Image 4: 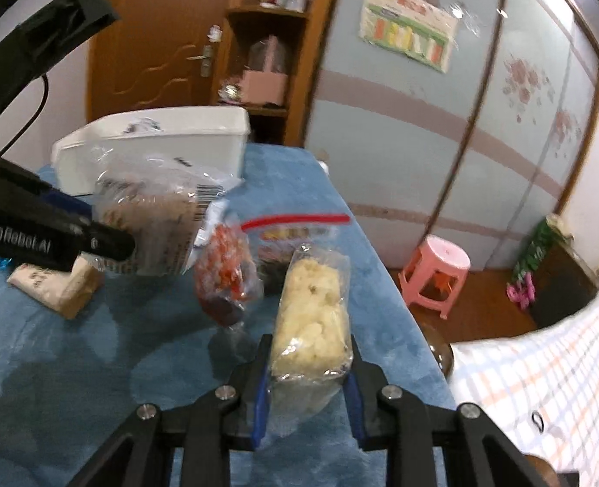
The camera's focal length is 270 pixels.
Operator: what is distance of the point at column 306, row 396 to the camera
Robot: 9.3 cm
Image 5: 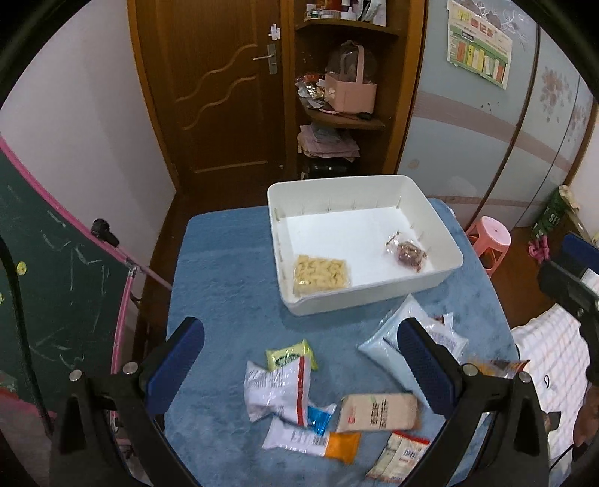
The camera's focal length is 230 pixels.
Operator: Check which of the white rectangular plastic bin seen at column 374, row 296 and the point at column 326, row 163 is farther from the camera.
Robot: The point at column 326, row 163
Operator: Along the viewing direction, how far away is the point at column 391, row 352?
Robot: 29.5 cm
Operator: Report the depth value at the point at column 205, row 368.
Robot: 30.3 cm
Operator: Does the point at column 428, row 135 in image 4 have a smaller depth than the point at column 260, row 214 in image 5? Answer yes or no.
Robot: No
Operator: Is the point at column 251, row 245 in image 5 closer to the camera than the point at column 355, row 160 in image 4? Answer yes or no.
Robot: Yes
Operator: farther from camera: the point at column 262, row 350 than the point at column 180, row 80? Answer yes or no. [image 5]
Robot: No
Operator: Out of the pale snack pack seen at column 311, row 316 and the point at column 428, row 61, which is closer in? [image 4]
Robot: The pale snack pack seen at column 311, row 316
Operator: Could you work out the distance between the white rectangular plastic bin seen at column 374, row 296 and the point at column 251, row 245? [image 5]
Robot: 25.1 cm
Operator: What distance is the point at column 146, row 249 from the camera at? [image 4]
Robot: 14.6 cm
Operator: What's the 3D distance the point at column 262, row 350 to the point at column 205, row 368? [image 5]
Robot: 9.7 cm
